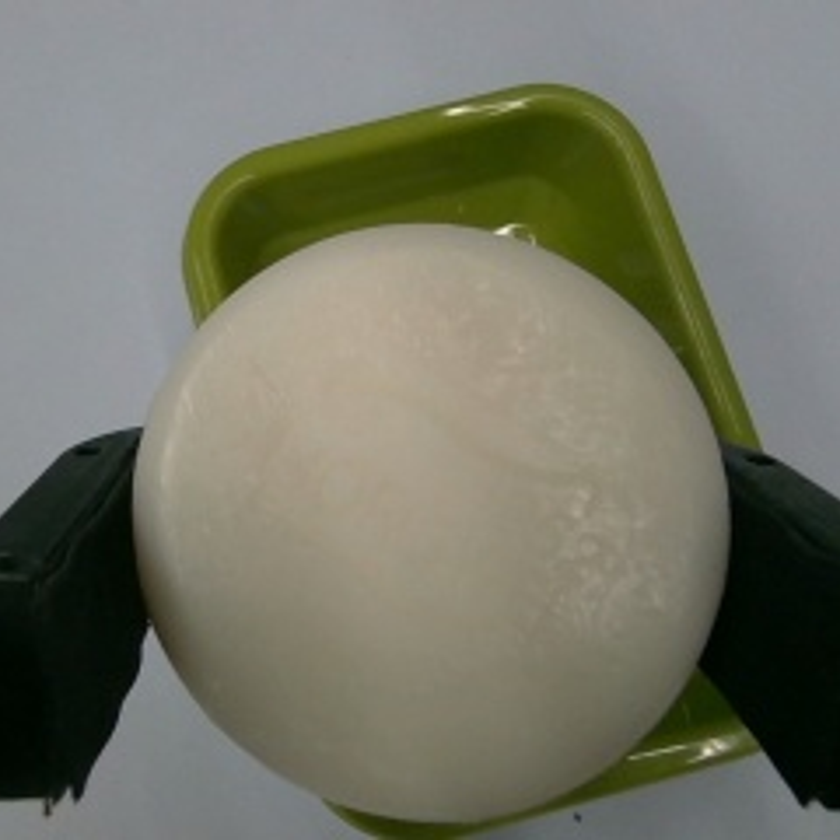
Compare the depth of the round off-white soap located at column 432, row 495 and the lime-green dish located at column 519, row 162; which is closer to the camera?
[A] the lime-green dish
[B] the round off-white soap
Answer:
B
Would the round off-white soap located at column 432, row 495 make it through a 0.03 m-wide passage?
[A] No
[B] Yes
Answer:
A
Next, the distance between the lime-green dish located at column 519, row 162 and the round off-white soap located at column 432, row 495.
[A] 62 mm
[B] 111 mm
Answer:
B
